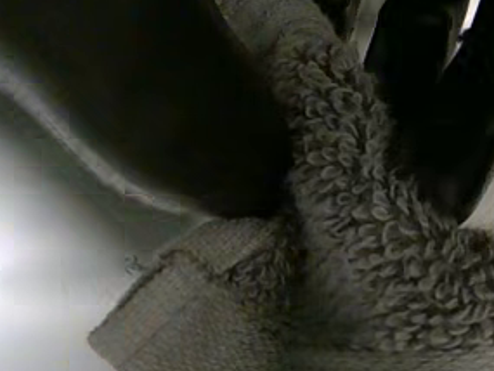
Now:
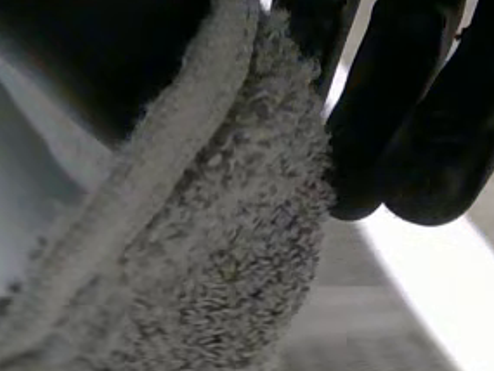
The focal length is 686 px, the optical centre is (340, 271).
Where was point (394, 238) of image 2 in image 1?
out of view
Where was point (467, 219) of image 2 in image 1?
out of view
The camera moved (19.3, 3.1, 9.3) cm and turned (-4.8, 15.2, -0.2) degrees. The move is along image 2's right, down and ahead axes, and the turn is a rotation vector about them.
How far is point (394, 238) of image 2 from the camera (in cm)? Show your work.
In image 1: out of view, so can't triangulate
Depth by eye ≈ 52.0 cm
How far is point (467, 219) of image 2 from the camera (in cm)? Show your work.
In image 1: out of view, so can't triangulate
Depth by eye ≈ 63.8 cm
